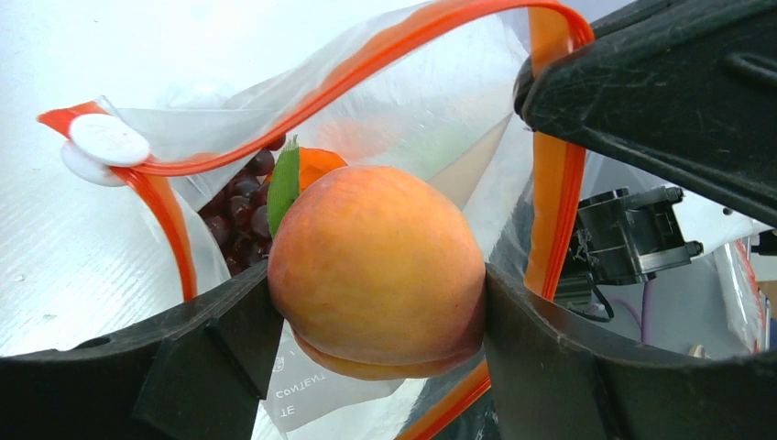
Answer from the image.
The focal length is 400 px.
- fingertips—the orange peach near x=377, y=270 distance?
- 4.1 cm
